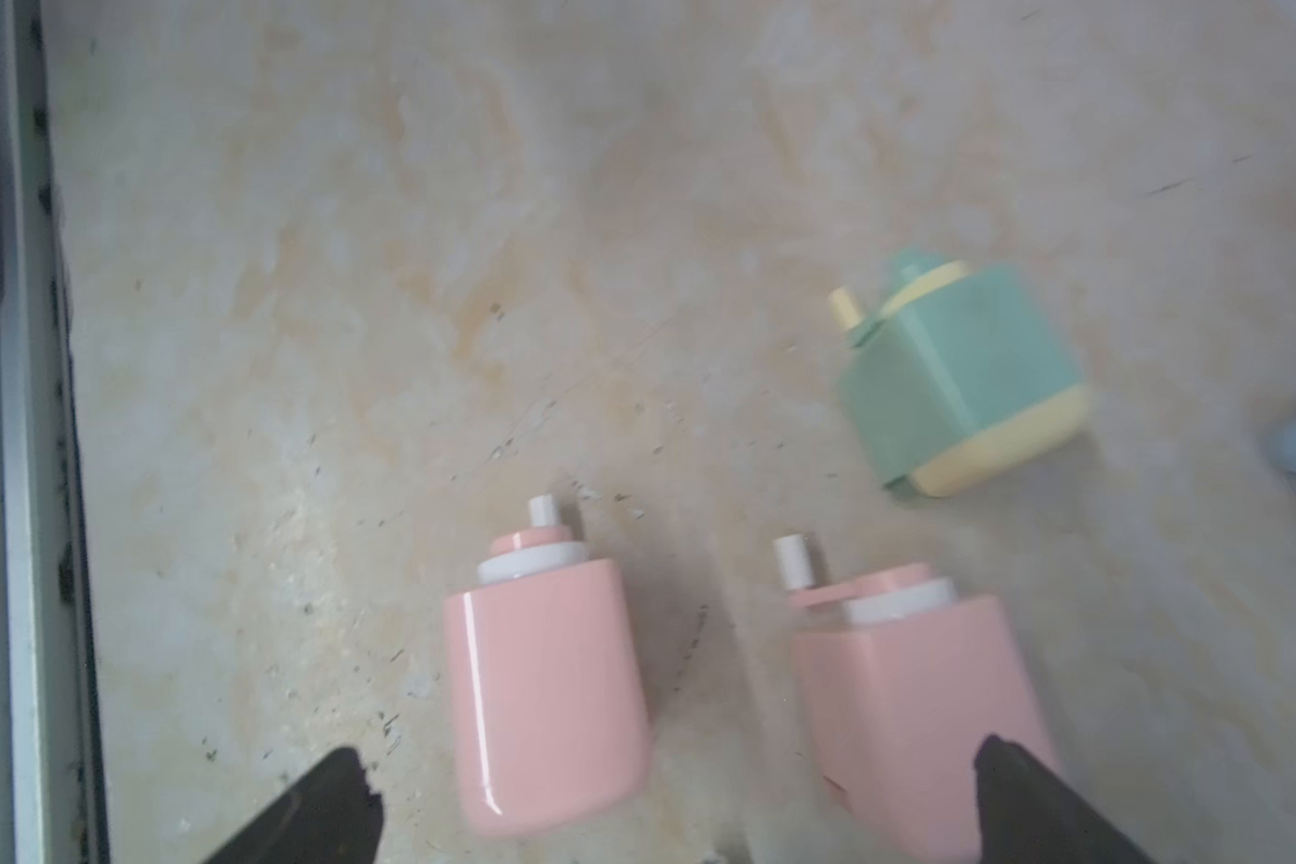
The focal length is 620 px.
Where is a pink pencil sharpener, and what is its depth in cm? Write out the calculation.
Position in the image: (541, 660)
Endpoints: (450, 679), (634, 649)
Size in the image = √((634 − 450)² + (679 − 649)²) = 186 px
Physical size ≈ 5.2 cm
Depth = focal length × physical size ÷ size in the image = 620 × 5.2 ÷ 186 = 17.3 cm
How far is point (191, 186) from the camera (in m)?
0.28
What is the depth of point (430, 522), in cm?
25.2
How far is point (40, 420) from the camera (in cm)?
24.7
